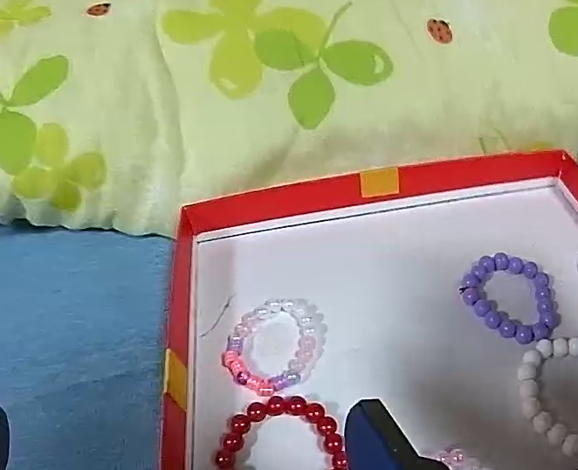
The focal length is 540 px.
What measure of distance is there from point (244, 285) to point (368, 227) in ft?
0.282

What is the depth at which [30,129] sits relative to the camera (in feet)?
1.056

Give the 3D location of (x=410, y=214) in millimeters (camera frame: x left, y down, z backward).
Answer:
(-78, -13, -336)

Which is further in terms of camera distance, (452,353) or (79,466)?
(452,353)

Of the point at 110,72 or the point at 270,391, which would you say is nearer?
the point at 270,391

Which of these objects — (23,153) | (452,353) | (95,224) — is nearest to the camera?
(452,353)

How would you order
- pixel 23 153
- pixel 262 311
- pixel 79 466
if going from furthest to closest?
pixel 23 153, pixel 262 311, pixel 79 466

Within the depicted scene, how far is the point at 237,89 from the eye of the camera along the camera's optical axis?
1.116 ft

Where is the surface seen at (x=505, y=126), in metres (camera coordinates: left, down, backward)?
(-0.151, -0.074, -0.342)

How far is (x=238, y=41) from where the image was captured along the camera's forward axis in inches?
13.39

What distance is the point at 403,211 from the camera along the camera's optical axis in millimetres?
338

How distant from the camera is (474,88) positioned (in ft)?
1.112

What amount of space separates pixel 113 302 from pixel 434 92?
9.77 inches

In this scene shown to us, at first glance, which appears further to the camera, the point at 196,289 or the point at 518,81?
the point at 518,81

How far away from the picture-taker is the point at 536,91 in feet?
1.101

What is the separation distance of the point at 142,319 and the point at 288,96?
168 mm

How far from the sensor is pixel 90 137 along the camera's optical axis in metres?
0.326

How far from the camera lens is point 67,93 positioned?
329 millimetres

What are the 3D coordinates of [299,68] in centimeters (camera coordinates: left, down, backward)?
(-1.0, -10.8, -34.0)

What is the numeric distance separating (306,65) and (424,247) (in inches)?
5.41

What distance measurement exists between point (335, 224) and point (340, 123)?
6.6cm

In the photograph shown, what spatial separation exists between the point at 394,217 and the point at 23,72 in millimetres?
276

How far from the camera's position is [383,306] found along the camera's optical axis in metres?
0.286
